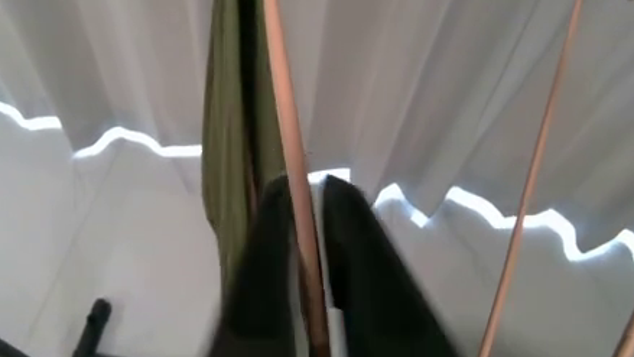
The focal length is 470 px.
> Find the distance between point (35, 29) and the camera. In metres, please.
0.988 m.
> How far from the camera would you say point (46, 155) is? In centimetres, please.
125.2 cm.
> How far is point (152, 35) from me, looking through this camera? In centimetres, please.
99.4 cm.
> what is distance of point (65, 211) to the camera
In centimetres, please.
117.3 cm.
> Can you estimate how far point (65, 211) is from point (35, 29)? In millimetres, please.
461 mm.
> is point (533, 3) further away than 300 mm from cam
Yes.
